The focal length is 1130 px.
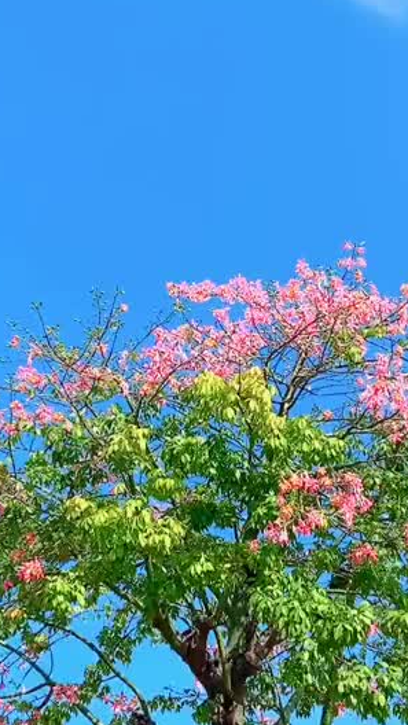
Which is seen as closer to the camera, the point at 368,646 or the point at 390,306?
the point at 368,646

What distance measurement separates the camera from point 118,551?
21.6ft

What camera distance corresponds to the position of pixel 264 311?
27.2 feet

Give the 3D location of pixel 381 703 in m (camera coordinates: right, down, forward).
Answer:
(0.99, 1.90, 6.26)

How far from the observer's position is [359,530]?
23.5 ft

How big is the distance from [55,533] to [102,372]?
1387 millimetres

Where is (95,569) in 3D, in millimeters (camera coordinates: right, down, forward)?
(-667, 1274, 6955)

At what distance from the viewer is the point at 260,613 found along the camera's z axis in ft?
20.6

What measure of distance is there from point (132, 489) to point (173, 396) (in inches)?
35.3

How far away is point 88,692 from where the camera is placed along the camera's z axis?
335 inches

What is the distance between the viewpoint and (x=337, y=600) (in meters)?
6.70

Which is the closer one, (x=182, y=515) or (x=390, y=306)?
(x=182, y=515)

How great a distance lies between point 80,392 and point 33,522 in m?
1.15

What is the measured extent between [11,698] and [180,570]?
2.28 meters

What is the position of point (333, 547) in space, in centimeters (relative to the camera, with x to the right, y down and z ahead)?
(81, 117, 711)

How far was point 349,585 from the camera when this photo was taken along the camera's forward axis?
23.3 ft

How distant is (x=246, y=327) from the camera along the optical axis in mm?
8227

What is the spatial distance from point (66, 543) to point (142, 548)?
78 cm

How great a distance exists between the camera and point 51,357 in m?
8.32

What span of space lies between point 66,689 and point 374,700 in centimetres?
282
